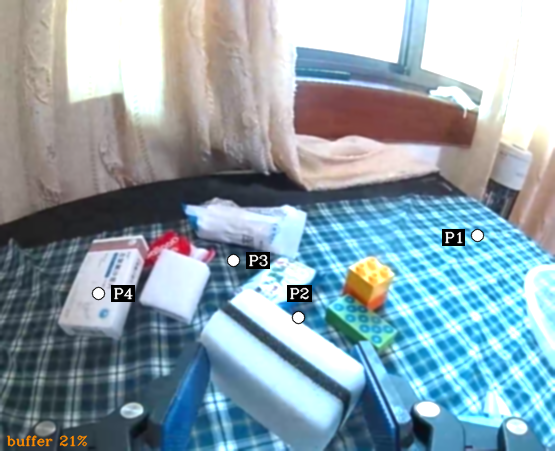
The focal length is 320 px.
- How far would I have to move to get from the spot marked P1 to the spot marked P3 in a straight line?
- The 3D distance between the spot marked P1 and the spot marked P3 comes to 37.5 cm.
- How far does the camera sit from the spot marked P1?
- Relative to the camera, the spot marked P1 sits at a depth of 42.8 cm.
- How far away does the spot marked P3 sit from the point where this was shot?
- The z-distance from the camera to the spot marked P3 is 33.9 cm.
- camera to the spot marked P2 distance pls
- From the look of it, the spot marked P2 is 27.3 cm from the camera.
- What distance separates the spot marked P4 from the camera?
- Along the camera's viewing axis, the spot marked P4 is 24.0 cm out.
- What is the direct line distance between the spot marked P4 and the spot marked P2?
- The spot marked P4 and the spot marked P2 are 18.1 cm apart.
